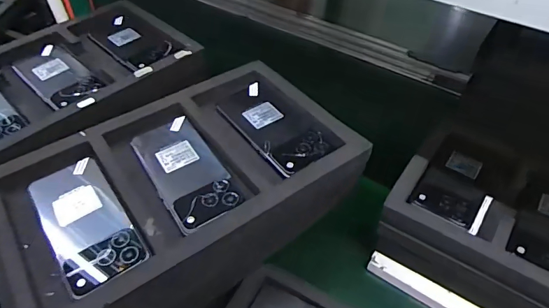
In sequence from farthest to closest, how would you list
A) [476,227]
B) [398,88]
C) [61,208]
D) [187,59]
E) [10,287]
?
[398,88] > [187,59] > [476,227] > [61,208] > [10,287]

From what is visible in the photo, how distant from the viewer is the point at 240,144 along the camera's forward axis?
0.47 m

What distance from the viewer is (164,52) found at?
1.966ft

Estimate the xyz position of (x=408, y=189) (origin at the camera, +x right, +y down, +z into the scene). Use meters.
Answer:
(0.166, 0.044, 0.505)

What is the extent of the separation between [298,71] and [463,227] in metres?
0.41

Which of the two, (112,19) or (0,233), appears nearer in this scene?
(0,233)

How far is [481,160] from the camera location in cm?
55.1

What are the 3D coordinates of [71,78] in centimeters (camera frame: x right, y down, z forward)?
(-30.9, -11.5, 61.1)

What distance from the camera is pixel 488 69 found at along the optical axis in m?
0.56

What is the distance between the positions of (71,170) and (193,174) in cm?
14.3

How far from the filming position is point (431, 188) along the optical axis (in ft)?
1.69

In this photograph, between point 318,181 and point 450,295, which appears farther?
point 450,295

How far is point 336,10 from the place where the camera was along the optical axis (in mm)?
1384

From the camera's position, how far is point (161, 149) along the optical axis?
1.537ft

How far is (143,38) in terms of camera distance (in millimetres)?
636

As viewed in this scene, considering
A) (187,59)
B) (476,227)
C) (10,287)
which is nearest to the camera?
(10,287)

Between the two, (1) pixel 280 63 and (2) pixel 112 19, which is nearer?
(2) pixel 112 19

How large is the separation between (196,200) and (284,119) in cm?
15.8

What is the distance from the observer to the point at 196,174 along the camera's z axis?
0.44m

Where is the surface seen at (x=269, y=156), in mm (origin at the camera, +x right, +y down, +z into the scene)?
(-6, 2, 451)

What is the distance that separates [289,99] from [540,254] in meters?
0.33

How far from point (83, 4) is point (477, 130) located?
2.180 ft
